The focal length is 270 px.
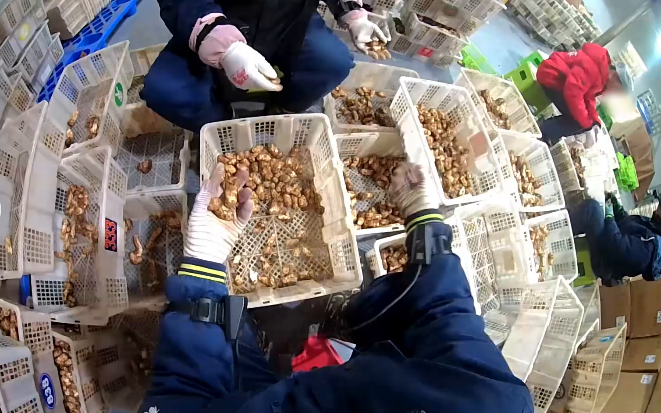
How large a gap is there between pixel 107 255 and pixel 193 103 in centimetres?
44.8

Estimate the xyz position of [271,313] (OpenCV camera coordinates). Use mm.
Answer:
(-198, 361, 844)

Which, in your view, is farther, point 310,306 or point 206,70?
point 310,306

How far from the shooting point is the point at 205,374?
0.958 feet

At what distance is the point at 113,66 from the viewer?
73.1cm

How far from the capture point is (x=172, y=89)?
20.08 inches

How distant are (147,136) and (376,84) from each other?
1.087 m

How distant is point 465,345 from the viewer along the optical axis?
0.227 meters

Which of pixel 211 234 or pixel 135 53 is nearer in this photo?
pixel 211 234

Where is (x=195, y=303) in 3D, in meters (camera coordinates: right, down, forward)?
(-0.195, 0.138, 0.334)

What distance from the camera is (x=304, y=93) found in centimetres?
68.4

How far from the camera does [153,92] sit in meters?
0.498

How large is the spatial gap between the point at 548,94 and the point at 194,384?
2507 mm

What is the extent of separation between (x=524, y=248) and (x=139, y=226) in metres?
1.476

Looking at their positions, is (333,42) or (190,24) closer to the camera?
(190,24)

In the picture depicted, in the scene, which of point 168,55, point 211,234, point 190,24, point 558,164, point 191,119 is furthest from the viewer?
point 558,164

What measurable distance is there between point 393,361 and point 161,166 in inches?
40.71

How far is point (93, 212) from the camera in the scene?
623mm

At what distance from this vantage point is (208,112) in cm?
63.4

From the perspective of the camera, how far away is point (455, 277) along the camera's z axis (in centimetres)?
41.5

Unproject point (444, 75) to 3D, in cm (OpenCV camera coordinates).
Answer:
(81.2, -93.8, 162.7)

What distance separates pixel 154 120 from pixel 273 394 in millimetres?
1084

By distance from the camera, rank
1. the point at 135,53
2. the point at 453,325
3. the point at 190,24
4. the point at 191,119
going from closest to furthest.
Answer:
1. the point at 453,325
2. the point at 190,24
3. the point at 191,119
4. the point at 135,53
